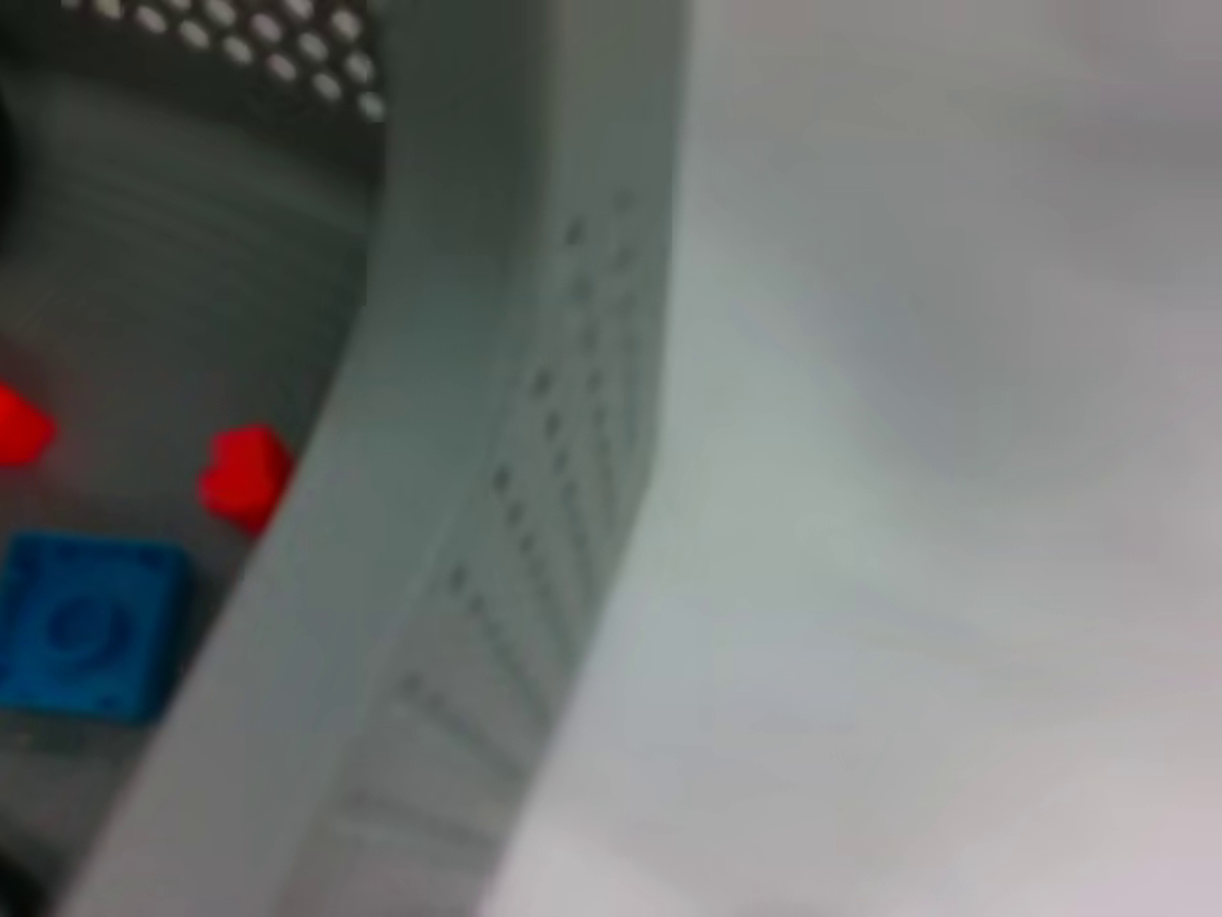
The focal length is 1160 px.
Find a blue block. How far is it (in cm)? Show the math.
Position in the image: (86, 627)
Edges: (79, 716), (103, 538)
Size in the image = √((103 − 79)² + (716 − 538)²) = 180 px
True size ≈ 3.3 cm
Distance = focal length × true size ÷ size in the image = 1160 × 3.3 ÷ 180 = 21.3 cm
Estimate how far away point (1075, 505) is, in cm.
23.2
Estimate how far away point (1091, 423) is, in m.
0.237
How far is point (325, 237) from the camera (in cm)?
25.4
